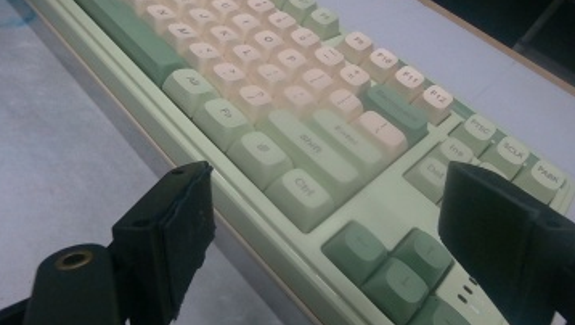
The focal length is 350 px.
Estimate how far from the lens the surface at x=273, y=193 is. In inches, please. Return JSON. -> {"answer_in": 5.2}
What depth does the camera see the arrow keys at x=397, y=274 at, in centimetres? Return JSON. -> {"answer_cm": 11.5}
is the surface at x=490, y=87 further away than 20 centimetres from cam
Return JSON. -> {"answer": true}
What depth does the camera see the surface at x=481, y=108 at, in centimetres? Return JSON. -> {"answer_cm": 27.2}
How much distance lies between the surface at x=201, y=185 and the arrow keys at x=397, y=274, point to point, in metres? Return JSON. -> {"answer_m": 0.072}
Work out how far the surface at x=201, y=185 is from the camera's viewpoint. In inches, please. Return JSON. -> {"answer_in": 3.4}
